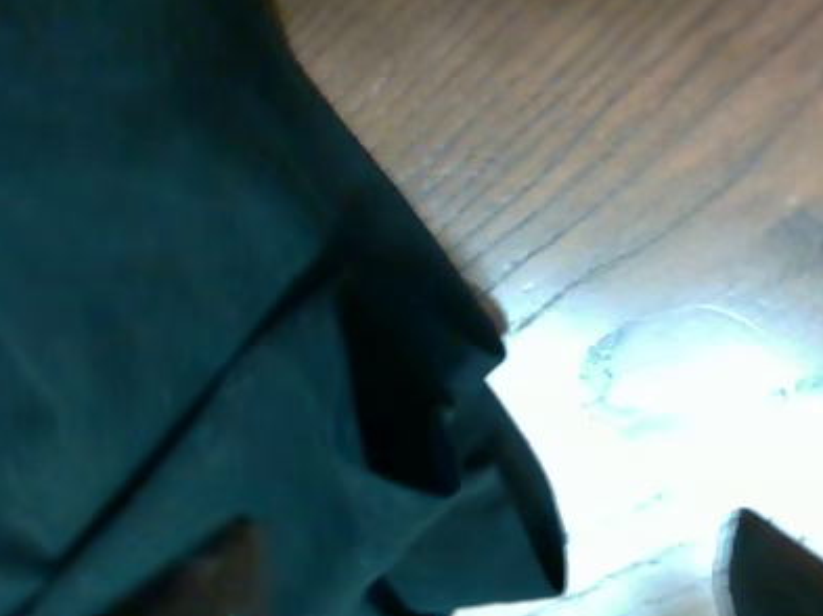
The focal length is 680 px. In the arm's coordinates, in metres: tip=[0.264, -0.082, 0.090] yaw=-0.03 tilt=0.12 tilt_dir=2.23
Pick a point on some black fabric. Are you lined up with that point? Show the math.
Black fabric: at (162, 340)
Spot straight below the gripper: (517, 320)
Error right in the picture ≈ -0.106 m
Error up in the picture ≈ -0.009 m
Picture right, in the arm's axes = (cos(yaw), sin(yaw)) = (cos(-0.03), sin(-0.03)) = (1.000, -0.030)
Picture up, in the arm's axes = (-sin(yaw), cos(yaw)) = (0.030, 1.000)
Move = error right × picture right + error up × picture up = -0.106 × (1.000, -0.030) + (-0.009) × (0.030, 1.000) = (-0.106, -0.006) m
Target = tip + move = (0.264, -0.082) + (-0.106, -0.006) = (0.158, -0.088) m
Distance to move = √((-0.106)² + (-0.006)²) = 0.106 m
Lined up (within 0.02 m)? 0.106 ≥ 0.02, so no
